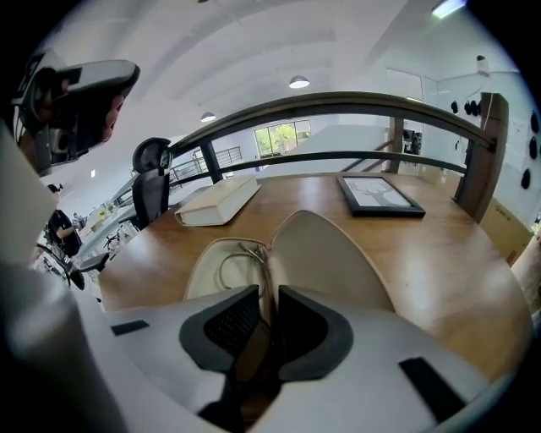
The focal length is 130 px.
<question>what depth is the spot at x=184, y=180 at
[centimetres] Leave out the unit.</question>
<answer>75.8</answer>
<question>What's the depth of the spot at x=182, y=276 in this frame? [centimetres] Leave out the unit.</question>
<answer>16.1</answer>
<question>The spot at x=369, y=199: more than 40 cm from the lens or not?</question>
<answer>no</answer>
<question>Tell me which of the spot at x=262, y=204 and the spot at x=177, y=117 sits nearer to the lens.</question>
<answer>spot at x=262, y=204</answer>
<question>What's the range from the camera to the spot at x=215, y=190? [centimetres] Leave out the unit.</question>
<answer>32.9</answer>
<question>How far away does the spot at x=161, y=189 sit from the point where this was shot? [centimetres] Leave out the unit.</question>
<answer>63.2</answer>
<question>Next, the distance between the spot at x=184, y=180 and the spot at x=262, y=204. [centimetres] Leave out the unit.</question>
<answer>76.5</answer>
